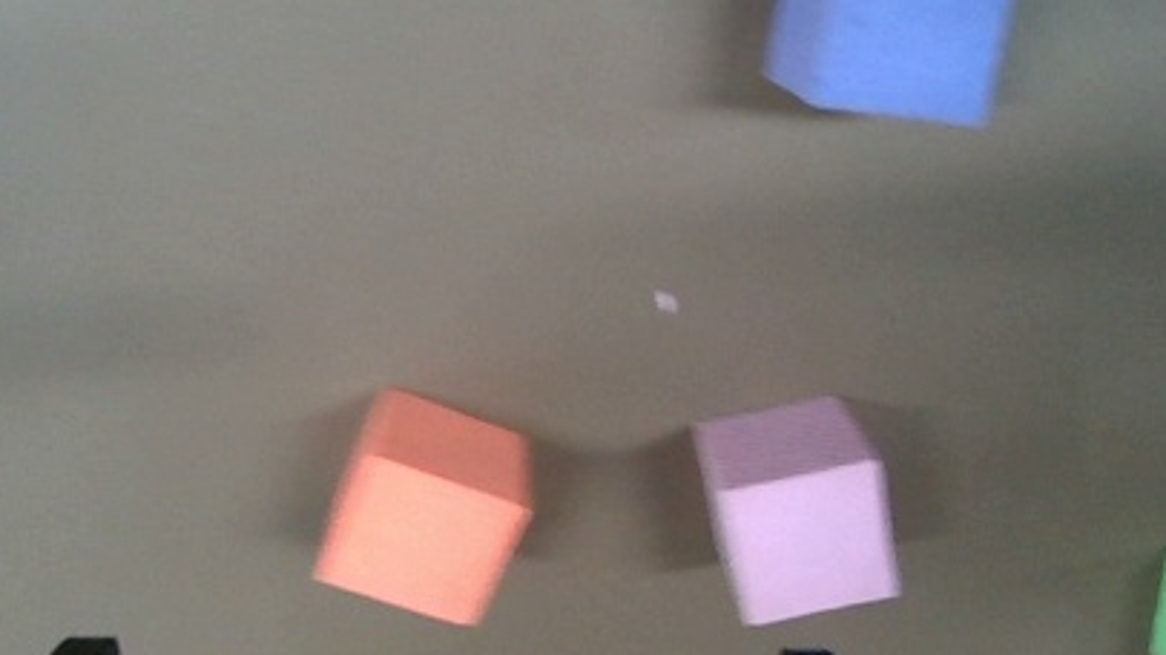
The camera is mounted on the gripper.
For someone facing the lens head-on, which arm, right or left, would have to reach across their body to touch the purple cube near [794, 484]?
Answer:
right
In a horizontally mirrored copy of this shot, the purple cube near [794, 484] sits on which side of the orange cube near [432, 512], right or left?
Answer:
left
